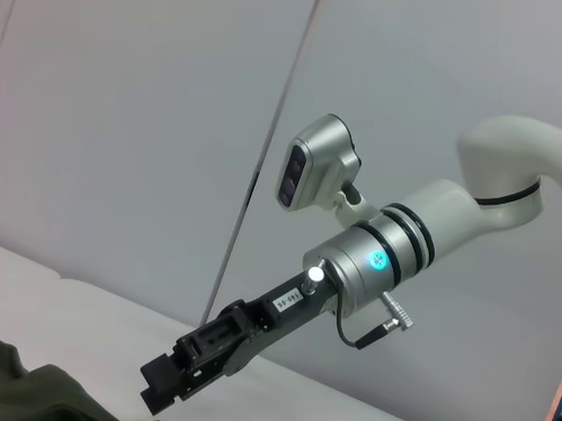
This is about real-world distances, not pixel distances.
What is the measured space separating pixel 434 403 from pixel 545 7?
1.495 ft

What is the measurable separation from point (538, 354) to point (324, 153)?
14.37 inches

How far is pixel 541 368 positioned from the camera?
76.8 centimetres

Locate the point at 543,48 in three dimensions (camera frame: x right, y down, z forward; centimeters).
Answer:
(28.5, -17.6, 77.1)

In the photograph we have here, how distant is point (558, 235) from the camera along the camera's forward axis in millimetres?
767

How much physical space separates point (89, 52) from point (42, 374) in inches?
20.76

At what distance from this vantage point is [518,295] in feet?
2.537

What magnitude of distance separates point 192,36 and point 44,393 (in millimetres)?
527

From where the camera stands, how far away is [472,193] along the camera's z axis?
612 millimetres

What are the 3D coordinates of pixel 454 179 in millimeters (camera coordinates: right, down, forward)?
(195, -35, 787)

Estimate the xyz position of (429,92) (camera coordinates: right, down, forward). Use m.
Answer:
(0.169, -0.134, 0.795)

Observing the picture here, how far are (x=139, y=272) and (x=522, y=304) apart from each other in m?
0.455

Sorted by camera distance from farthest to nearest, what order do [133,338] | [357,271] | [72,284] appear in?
[72,284] > [133,338] > [357,271]

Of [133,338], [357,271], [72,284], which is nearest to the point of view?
[357,271]

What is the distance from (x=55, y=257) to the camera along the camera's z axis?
0.886m

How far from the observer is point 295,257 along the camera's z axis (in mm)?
820

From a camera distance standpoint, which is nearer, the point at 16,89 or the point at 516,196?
the point at 516,196

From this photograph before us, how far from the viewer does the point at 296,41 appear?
828 mm

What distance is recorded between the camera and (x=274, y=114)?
0.831m

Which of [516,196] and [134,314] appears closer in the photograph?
[516,196]

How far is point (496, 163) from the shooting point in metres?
0.585

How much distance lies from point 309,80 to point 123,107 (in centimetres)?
24.0
